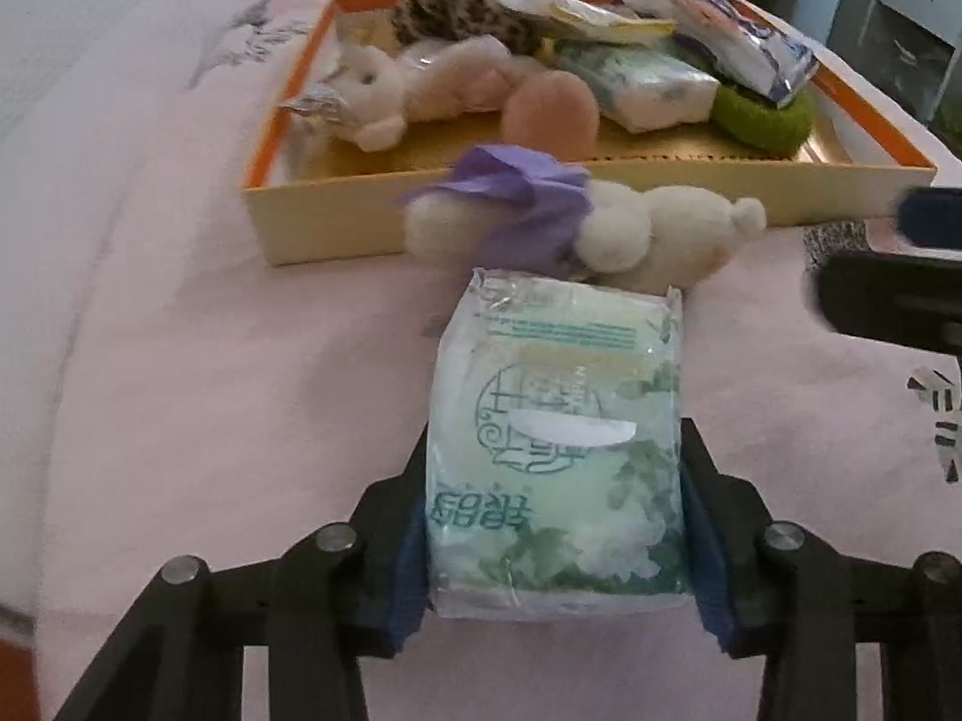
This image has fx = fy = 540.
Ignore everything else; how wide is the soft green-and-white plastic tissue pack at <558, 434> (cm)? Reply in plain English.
Maybe 4.9 cm.
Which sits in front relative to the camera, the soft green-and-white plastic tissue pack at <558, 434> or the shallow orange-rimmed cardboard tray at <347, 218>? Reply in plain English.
The soft green-and-white plastic tissue pack is nearer the lens.
